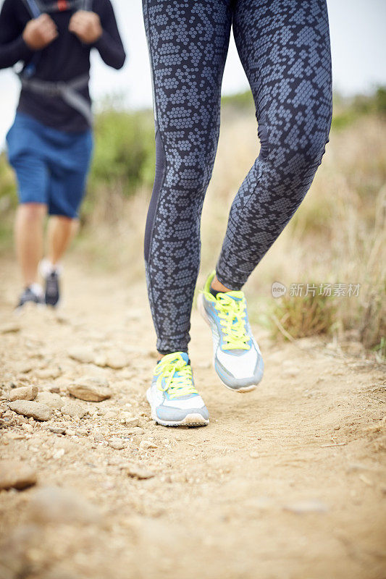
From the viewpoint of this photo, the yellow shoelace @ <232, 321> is 43.1 inches away.
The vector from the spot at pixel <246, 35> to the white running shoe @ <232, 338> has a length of 21.6 inches.
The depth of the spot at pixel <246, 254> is 40.4 inches.
